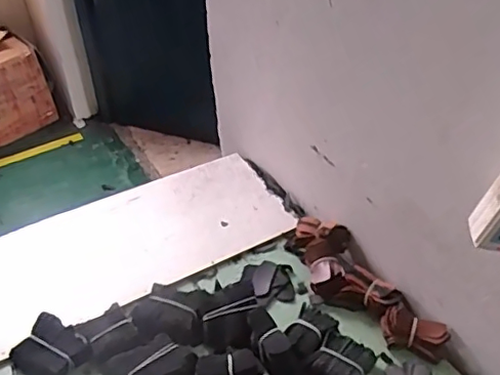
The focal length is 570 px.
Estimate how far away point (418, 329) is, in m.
0.687
